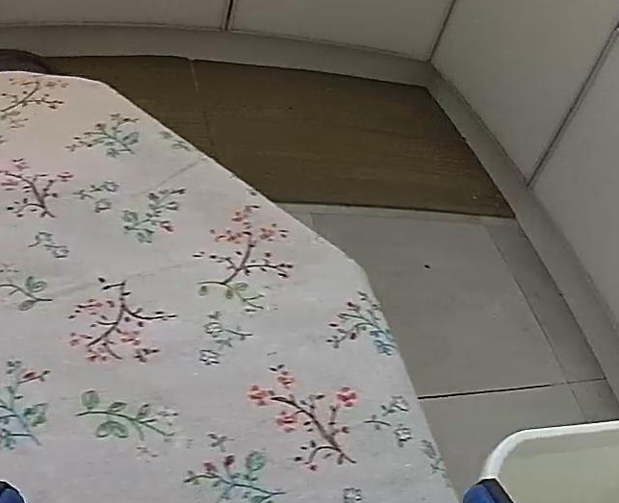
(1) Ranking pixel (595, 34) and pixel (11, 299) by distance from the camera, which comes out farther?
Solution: pixel (595, 34)
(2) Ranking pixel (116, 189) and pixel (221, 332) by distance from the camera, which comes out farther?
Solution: pixel (116, 189)
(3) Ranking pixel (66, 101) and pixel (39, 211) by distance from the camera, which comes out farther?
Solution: pixel (66, 101)
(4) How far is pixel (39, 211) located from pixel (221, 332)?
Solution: 0.134 m
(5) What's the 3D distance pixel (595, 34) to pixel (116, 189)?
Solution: 0.683 m
